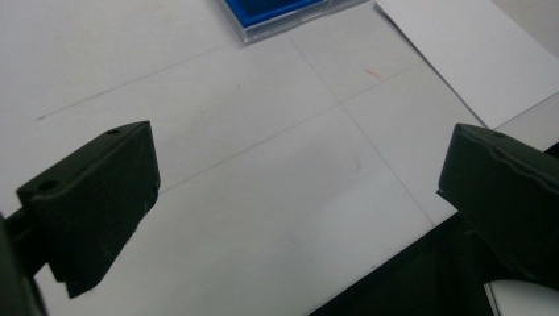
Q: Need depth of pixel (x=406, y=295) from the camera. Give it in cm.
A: 16.9 cm
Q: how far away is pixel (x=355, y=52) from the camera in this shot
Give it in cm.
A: 23.8 cm
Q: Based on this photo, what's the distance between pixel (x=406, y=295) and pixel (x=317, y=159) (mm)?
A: 99 mm
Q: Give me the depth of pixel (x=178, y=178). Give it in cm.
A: 18.6 cm
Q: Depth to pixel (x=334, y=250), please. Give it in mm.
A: 174 mm
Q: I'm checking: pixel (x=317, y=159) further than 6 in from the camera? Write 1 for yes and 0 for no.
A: 1
